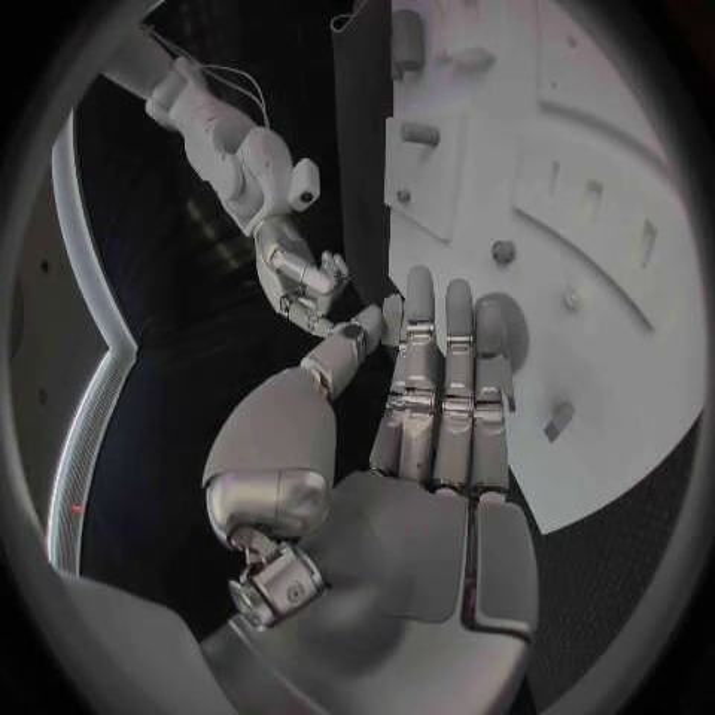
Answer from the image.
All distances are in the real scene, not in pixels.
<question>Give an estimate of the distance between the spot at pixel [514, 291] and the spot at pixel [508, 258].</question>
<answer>approx. 2.1 centimeters</answer>
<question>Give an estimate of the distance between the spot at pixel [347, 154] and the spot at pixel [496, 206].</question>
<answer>approx. 47.5 centimeters</answer>
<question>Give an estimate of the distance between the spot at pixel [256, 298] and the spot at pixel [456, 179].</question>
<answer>approx. 145.5 centimeters</answer>
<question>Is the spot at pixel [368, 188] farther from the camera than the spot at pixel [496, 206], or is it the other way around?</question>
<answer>the spot at pixel [368, 188]</answer>
